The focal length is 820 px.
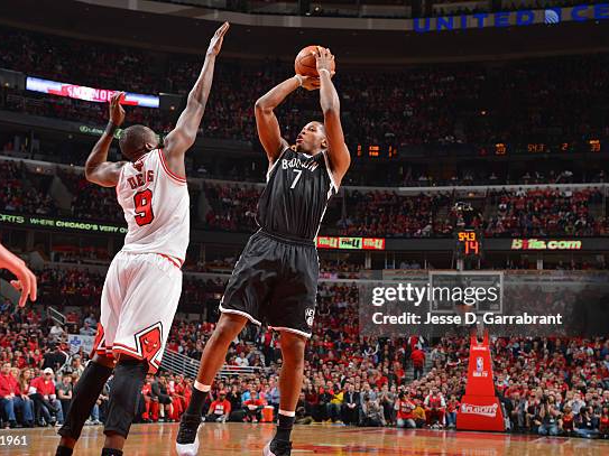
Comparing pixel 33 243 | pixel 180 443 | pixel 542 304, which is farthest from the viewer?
pixel 33 243

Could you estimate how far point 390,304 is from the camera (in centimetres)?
2061

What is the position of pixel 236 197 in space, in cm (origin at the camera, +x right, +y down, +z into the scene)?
(-316, -140, 3800)

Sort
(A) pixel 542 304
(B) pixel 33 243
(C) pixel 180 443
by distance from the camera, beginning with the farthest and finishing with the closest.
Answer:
(B) pixel 33 243 > (A) pixel 542 304 > (C) pixel 180 443

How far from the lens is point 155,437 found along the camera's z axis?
38.0 ft

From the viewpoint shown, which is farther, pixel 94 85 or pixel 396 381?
pixel 94 85

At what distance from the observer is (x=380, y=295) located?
2111 cm

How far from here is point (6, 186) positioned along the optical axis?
3327 centimetres

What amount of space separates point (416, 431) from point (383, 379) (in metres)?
4.30

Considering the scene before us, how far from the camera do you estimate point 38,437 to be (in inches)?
442

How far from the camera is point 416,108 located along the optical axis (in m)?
41.3

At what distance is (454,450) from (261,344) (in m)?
15.9

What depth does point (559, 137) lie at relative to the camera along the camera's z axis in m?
37.5

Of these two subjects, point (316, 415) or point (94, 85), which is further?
point (94, 85)

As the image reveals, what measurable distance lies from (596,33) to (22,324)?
29.0 m

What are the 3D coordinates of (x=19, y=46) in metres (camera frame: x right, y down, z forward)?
(-13.23, -8.44, 38.17)

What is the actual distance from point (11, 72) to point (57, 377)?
2413 centimetres

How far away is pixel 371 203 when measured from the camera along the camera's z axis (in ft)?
125

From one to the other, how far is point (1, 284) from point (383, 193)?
17.4 metres

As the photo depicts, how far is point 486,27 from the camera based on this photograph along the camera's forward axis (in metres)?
38.1

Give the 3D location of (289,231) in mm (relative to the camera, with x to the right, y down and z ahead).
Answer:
(-97, 22, 5472)

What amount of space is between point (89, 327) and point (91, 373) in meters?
22.6
